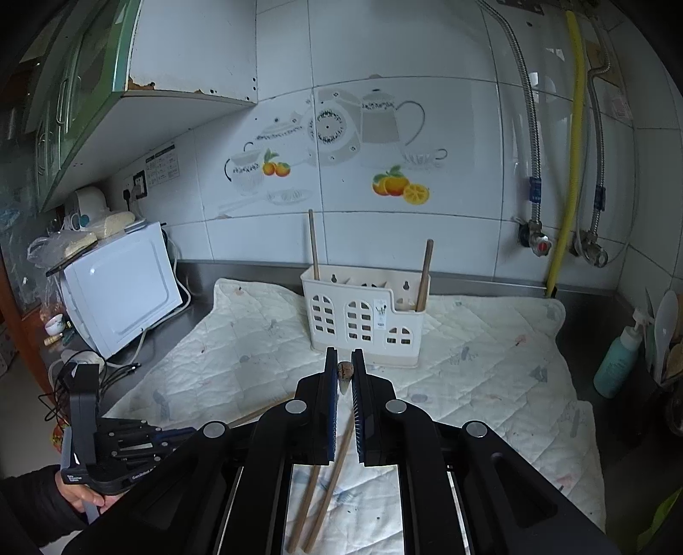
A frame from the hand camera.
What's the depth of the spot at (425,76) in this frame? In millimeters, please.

about 314 mm

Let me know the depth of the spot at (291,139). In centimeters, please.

about 44 cm

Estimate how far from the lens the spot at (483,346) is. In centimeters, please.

about 43 cm

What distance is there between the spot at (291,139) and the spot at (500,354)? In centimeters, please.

about 56 cm

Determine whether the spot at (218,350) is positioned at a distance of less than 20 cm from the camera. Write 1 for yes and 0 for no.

0

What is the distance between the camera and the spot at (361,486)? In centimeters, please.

about 23 cm

